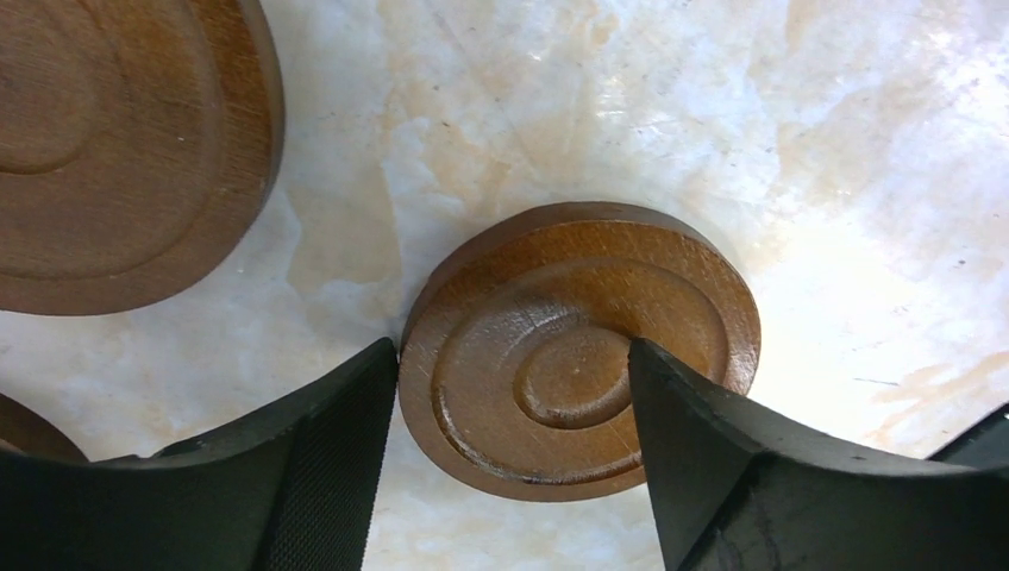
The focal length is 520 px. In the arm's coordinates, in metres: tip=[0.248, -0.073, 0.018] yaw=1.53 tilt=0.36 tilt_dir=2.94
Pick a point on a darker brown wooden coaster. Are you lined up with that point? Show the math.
Darker brown wooden coaster: pixel (587, 276)
Spot straight below the gripper: (513, 352)
Offset right in the picture: about 0.019 m
Offset up in the picture: about 0.026 m
Picture right, in the arm's axes = (cos(yaw), sin(yaw)) = (cos(1.53), sin(1.53)) = (0.041, 0.999)
Picture up, in the arm's axes = (-sin(yaw), cos(yaw)) = (-0.999, 0.041)
Move = offset right * picture right + offset up * picture up = 0.019 * (0.041, 0.999) + 0.026 * (-0.999, 0.041) = (-0.025, 0.020) m
Goal = tip + move = (0.248, -0.073) + (-0.025, 0.020) = (0.223, -0.053) m
Length of the move = sqrt((-0.025)^2 + 0.020^2) = 0.032 m
Lined up (within 0.02 m)? 0.032 >= 0.02, so no
